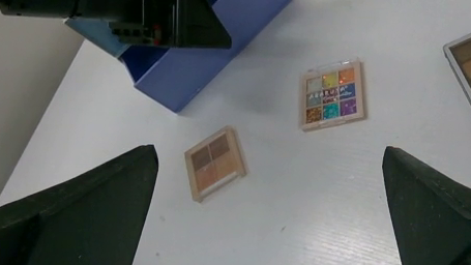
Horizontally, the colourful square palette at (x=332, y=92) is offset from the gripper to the right.
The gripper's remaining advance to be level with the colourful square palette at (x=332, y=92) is 8in.
